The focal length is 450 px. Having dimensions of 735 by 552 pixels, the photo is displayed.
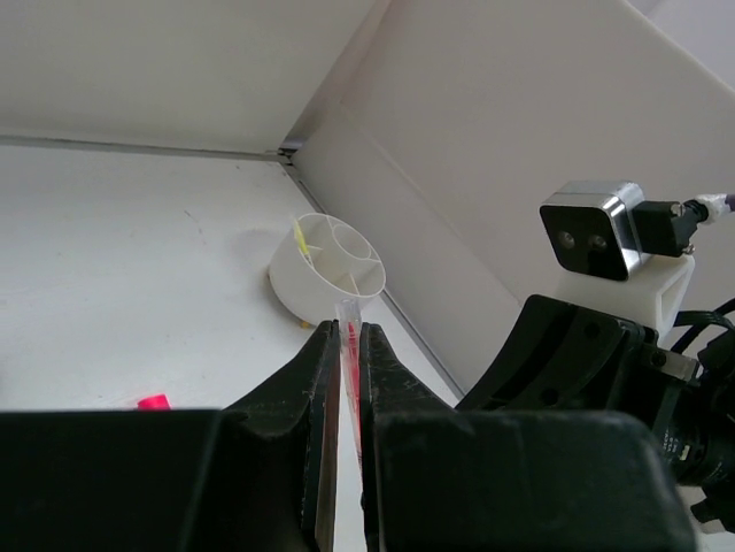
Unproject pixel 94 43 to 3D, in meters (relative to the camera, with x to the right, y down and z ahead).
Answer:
(-0.314, -0.272, 0.506)

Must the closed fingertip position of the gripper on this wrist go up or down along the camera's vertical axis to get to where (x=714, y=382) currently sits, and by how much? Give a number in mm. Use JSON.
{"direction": "down", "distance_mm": 31}

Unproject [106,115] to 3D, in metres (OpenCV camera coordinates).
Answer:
(-0.351, -0.221, 0.591)

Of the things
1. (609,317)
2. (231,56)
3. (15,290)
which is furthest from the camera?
(231,56)

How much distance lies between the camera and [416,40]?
759 millimetres

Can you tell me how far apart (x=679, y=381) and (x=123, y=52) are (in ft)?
2.08

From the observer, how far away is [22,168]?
501 millimetres

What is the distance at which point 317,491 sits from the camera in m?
0.07

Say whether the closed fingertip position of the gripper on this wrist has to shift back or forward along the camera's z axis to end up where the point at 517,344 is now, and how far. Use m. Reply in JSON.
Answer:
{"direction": "forward", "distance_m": 0.057}

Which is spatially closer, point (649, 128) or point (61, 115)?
point (61, 115)

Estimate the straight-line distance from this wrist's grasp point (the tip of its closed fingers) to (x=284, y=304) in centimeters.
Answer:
46.3

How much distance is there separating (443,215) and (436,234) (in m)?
0.04

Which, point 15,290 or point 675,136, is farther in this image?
point 675,136

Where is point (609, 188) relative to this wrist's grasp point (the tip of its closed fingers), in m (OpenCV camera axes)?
(0.115, -0.059, 0.054)

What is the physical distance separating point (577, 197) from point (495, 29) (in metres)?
0.59

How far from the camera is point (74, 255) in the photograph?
47.2 cm

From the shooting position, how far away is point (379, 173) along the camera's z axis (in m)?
0.85

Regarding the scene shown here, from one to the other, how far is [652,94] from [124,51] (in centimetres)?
66.9

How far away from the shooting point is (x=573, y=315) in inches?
8.01

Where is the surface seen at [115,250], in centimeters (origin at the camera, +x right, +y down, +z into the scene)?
(-29.1, -3.7, 50.8)

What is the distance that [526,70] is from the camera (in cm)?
66.9

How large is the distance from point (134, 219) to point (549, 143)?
58.7cm

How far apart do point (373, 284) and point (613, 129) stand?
1.302 feet

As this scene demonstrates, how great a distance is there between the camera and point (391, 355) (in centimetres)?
11.1

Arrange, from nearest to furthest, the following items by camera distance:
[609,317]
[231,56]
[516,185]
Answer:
[609,317] → [231,56] → [516,185]

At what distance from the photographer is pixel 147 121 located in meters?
0.64

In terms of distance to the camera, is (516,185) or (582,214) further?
(516,185)
